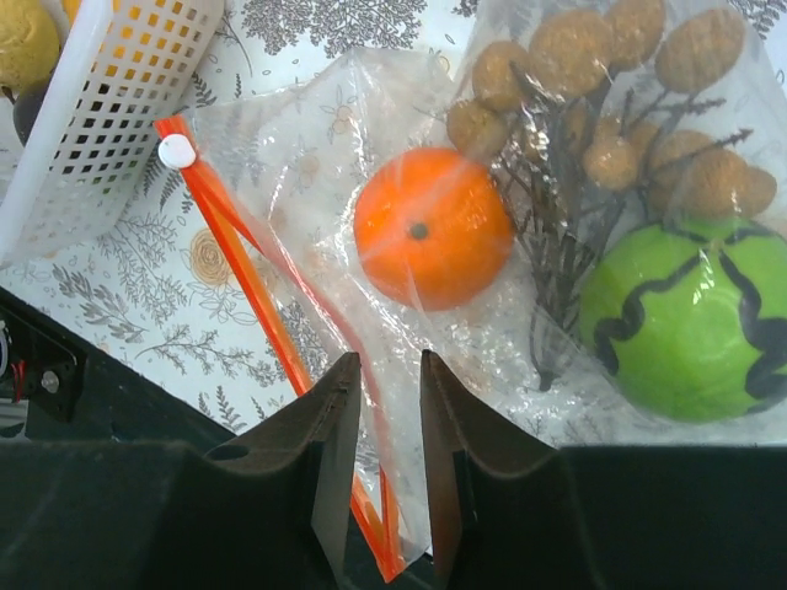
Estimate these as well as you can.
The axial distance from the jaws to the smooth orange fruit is 71 mm.
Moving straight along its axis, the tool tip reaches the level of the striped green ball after 16 mm.
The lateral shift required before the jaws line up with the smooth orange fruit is 16 mm right.
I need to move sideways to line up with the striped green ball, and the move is 99 mm right.
